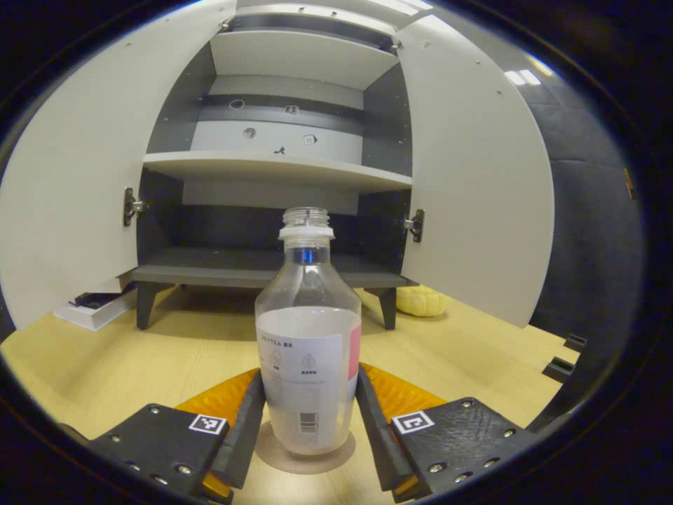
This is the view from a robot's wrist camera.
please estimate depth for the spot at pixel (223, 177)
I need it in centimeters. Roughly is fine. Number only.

40

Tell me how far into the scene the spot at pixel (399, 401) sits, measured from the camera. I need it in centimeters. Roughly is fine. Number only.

8

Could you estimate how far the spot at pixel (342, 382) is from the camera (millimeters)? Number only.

99

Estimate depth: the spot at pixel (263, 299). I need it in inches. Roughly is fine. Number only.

4

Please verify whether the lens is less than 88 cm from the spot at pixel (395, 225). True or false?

True.

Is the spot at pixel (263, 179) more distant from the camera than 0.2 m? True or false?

True.

